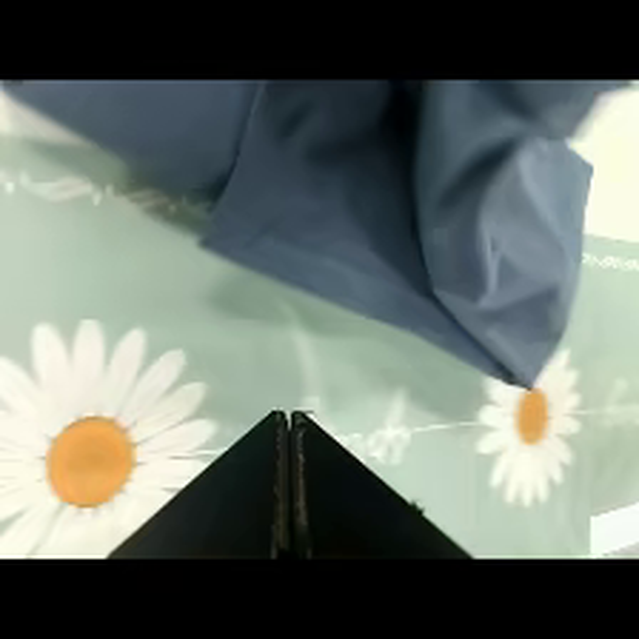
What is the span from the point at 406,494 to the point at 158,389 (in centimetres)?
17.1

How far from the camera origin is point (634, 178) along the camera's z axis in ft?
1.754

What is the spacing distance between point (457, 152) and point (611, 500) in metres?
0.320

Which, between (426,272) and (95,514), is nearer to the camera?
(95,514)

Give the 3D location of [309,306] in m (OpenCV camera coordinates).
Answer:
(0.006, -0.012, 0.350)

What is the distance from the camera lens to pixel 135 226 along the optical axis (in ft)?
0.962

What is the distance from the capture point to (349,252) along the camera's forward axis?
1.198ft

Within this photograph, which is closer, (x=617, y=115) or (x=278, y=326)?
(x=278, y=326)

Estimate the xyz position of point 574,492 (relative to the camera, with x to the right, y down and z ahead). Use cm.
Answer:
(20.3, 11.8, 50.1)

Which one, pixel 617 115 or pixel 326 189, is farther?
pixel 617 115

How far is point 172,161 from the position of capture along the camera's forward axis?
0.302 meters

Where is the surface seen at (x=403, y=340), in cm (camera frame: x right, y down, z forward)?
(6.0, 0.6, 39.1)

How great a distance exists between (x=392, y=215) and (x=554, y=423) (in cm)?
20.8

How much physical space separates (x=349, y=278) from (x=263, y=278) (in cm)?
5.5

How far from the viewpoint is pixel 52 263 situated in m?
0.273

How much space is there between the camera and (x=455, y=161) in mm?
375

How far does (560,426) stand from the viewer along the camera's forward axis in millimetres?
487

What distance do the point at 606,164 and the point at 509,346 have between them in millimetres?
178

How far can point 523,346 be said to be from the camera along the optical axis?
45.0 cm

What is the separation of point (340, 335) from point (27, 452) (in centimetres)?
16.6

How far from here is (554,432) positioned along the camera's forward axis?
0.483 metres
